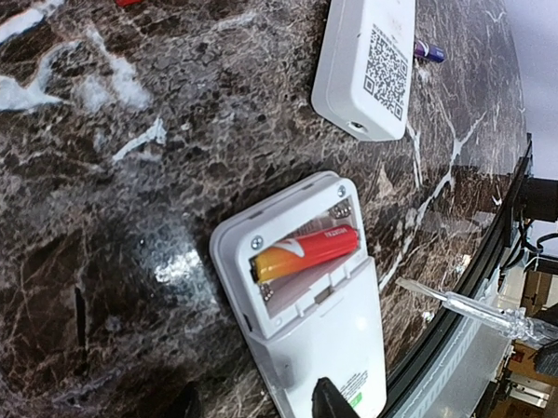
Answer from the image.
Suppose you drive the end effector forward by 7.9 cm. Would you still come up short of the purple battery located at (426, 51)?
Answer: yes
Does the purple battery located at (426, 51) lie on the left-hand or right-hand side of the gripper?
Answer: Right for the purple battery located at (426, 51).
